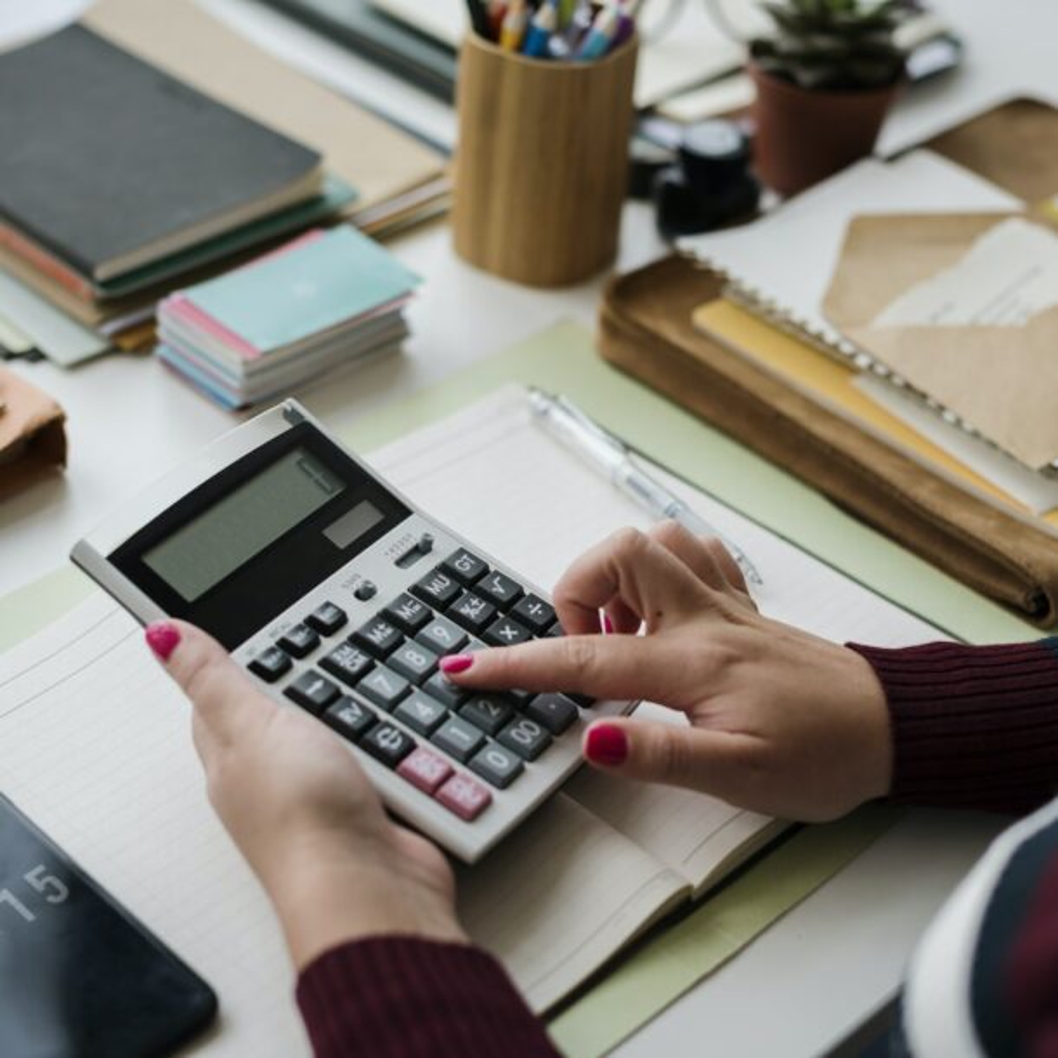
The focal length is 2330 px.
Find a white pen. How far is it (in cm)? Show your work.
Location: (623, 469)
Edges: (529, 394), (762, 580)
Span in pixels = sqrt((762 - 529)^2 + (580 - 394)^2) = 298 px
Physical span: about 11.2 cm
Distance = focal length * physical span / span in pixels = 2330 * 11.2 / 298 = 87.6 cm
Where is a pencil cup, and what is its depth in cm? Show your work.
Location: (542, 162)
Edges: (535, 285), (547, 61)
Span in pixels = sqrt((547 - 535)^2 + (285 - 61)^2) = 224 px
Physical span: about 9.2 cm
Distance = focal length * physical span / span in pixels = 2330 * 9.2 / 224 = 95.7 cm
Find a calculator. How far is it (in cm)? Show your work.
Location: (352, 620)
Edges: (170, 474), (561, 781)
Span in pixels = sqrt((561 - 170)^2 + (781 - 474)^2) = 497 px
Physical span: about 16.1 cm
Distance = focal length * physical span / span in pixels = 2330 * 16.1 / 497 = 75.5 cm
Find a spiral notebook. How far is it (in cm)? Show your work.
Location: (817, 235)
Edges: (727, 293), (966, 169)
Span in pixels = sqrt((966 - 727)^2 + (293 - 169)^2) = 269 px
Physical span: about 11.1 cm
Distance = focal length * physical span / span in pixels = 2330 * 11.1 / 269 = 96.1 cm
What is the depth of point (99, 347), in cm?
92.4
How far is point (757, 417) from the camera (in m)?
0.899
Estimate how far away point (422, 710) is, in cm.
74.0
